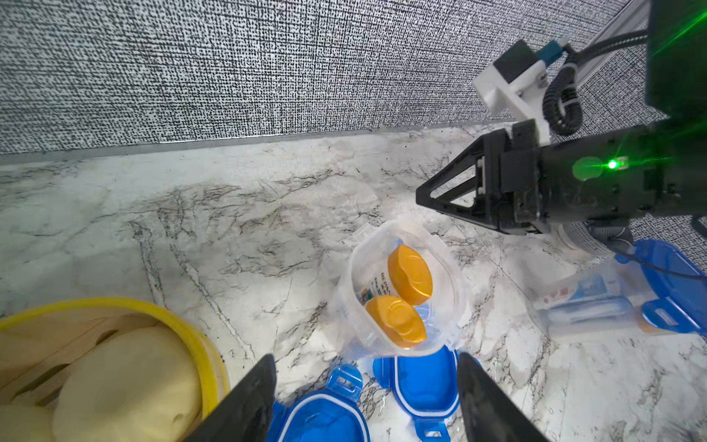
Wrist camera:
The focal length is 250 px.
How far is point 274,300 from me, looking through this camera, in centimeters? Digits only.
25
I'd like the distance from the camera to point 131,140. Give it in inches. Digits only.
12
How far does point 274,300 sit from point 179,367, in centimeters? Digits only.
10
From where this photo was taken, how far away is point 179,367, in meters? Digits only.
0.16
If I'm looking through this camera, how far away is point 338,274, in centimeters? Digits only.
29
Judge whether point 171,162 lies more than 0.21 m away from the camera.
yes
